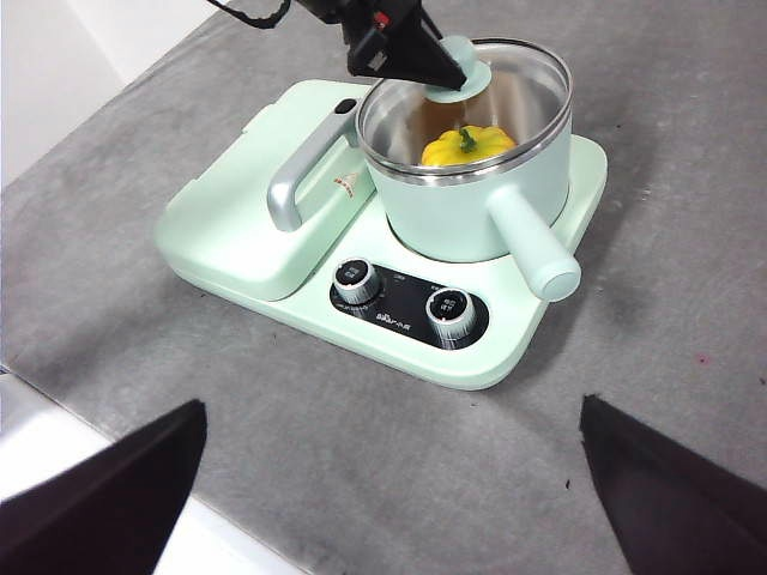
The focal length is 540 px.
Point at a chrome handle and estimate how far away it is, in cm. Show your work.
Position in the image: (339, 122)
Edge pixels: (273, 220), (357, 101)
Size in the image = √((357 - 273)² + (220 - 101)²) = 146 px
Actual size ≈ 12.8 cm
Distance = focal length · actual size / size in the image = 540 · 12.8 / 146 = 47.3 cm
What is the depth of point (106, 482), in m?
0.086
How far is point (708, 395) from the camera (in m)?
0.365
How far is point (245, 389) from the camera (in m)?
0.467
